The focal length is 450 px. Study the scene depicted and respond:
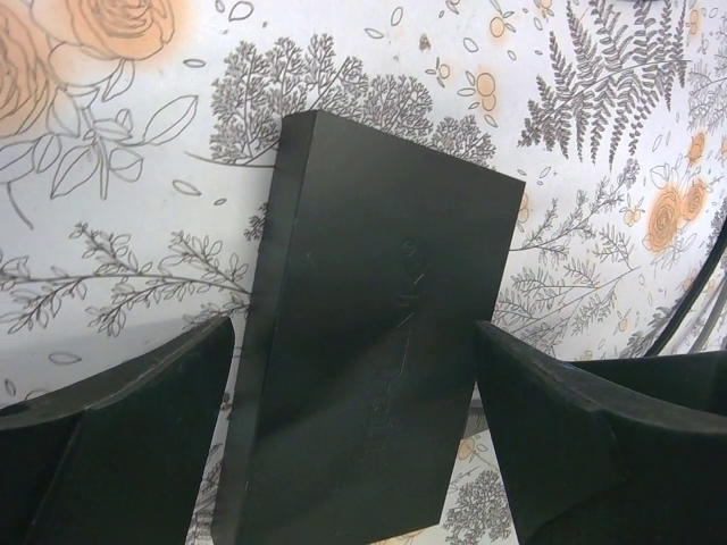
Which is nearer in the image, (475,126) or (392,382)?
(392,382)

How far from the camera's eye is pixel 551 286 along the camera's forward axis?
251mm

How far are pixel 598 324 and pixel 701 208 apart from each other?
0.14 m

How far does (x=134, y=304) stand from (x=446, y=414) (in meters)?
0.12

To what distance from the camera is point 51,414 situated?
0.07 meters

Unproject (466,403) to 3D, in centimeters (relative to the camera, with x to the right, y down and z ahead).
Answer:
(4.7, 5.4, 18.8)

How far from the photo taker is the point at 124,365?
10.0cm

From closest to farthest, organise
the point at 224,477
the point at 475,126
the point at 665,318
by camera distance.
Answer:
the point at 224,477 → the point at 475,126 → the point at 665,318

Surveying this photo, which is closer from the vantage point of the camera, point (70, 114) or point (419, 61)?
point (70, 114)

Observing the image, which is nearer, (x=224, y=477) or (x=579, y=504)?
(x=579, y=504)

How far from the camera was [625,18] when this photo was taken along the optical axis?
23.3 centimetres

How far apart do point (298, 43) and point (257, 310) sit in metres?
0.09

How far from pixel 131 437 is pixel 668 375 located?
168 mm

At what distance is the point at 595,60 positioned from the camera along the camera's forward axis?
0.23 metres

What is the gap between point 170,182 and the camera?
0.14 metres

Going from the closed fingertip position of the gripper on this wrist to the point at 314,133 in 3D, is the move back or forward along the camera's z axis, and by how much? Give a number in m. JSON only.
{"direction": "back", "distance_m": 0.019}

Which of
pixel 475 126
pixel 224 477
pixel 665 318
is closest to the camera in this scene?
pixel 224 477

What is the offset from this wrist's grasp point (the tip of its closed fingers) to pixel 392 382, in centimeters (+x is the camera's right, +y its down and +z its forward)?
(1.5, 2.1, 1.5)

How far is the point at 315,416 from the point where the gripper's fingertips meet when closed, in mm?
31

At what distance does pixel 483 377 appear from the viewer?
0.14 metres

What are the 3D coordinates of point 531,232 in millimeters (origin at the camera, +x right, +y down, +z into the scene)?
(92, -23, 231)

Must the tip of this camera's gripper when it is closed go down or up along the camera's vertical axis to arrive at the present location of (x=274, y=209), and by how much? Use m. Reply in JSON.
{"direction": "up", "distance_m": 0.040}

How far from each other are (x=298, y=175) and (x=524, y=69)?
0.441 feet

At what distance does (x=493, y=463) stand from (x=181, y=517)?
0.20 metres

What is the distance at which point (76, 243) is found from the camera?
0.13 metres

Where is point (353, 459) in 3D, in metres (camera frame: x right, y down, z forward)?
(0.000, 0.067, 0.164)

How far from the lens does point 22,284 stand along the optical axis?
0.401 feet
